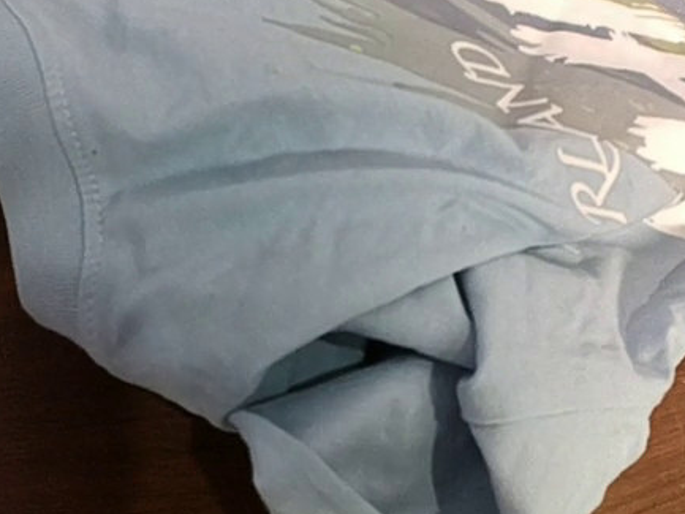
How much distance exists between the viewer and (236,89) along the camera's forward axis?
111 mm

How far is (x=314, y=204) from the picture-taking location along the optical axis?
0.111m

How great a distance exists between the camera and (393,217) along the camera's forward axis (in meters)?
0.115

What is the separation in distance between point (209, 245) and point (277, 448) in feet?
0.133

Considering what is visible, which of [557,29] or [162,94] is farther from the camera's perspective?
[557,29]

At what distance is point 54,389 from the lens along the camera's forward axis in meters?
0.120

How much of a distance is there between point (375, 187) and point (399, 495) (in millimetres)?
66

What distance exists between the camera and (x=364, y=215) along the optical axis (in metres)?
0.113

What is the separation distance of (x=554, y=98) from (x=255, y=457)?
0.123m

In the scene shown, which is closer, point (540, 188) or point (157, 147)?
point (157, 147)

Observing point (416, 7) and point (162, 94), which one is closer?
point (162, 94)

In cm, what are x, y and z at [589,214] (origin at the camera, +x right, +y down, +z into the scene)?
(6.7, -1.2, 13.3)

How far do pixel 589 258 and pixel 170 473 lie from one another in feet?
0.418

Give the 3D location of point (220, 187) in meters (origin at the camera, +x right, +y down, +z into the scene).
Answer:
(-0.025, -0.014, 0.105)

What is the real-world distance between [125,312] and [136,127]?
0.125 feet

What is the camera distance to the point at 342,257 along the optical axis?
107mm

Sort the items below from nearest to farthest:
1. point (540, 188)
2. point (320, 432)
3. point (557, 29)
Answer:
point (320, 432), point (540, 188), point (557, 29)

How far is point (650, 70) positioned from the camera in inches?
6.51

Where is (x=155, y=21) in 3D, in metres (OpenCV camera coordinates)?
(-0.045, -0.058, 0.117)

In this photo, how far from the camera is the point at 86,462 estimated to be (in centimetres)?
12.0

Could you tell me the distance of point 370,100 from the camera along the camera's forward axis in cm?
11.6

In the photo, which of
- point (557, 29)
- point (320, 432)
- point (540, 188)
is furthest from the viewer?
point (557, 29)

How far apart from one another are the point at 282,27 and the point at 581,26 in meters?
0.113
